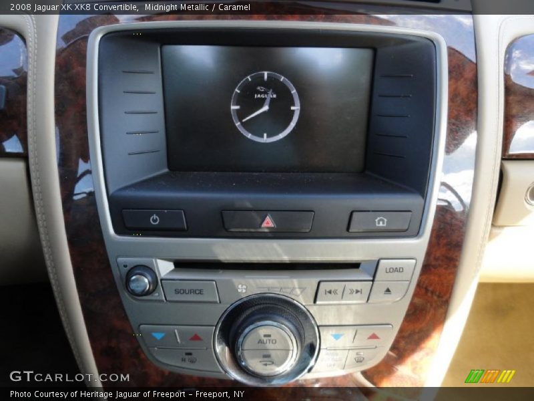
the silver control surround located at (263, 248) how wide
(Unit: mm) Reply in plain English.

The silver control surround located at (263, 248): about 240 millimetres.

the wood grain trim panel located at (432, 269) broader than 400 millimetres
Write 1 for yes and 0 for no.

0

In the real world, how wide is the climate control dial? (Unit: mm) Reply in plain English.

About 71 millimetres across.

